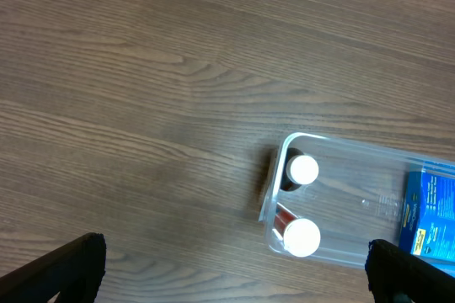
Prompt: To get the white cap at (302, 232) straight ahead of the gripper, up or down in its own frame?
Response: down

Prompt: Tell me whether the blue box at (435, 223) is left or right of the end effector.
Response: right

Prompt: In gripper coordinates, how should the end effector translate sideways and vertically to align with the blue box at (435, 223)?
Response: 0.267 m right, then 0.172 m down

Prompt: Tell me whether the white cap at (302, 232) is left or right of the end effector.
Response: right

